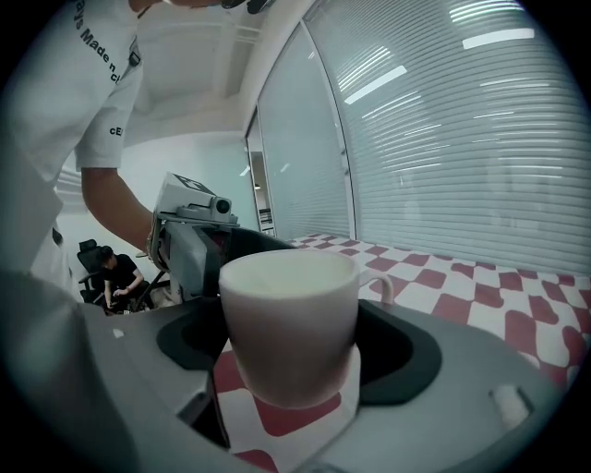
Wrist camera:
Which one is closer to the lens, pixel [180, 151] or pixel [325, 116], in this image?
Pixel [325, 116]
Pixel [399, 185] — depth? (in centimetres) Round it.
41 centimetres
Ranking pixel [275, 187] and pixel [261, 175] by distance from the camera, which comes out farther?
Pixel [261, 175]
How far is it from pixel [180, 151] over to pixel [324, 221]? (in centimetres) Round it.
251 centimetres
